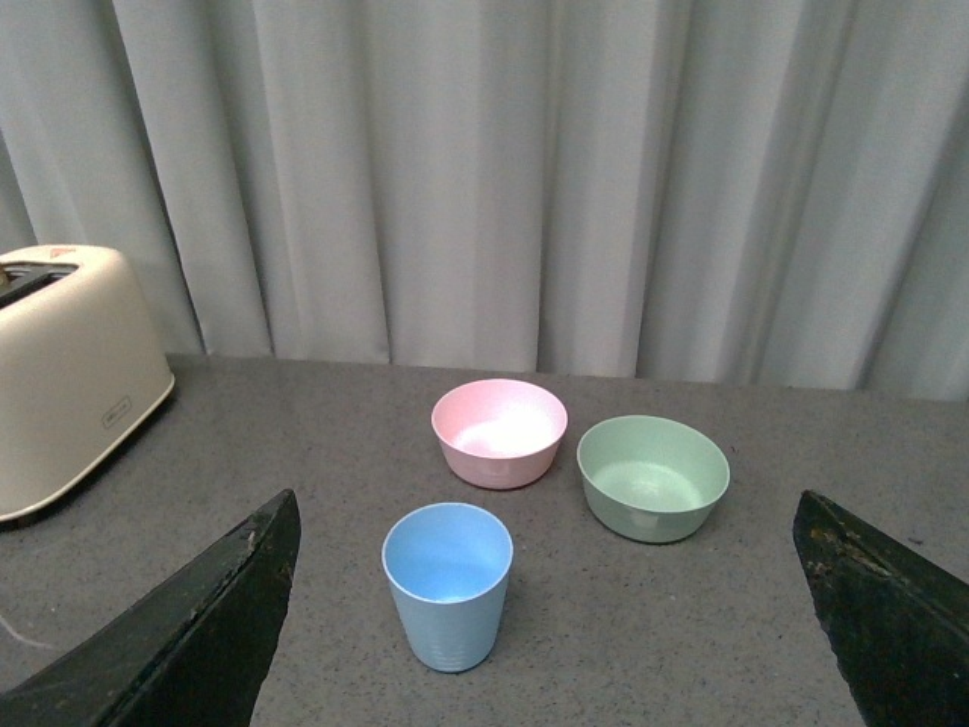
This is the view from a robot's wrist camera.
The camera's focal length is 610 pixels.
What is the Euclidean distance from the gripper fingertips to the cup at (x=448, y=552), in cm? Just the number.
31.8
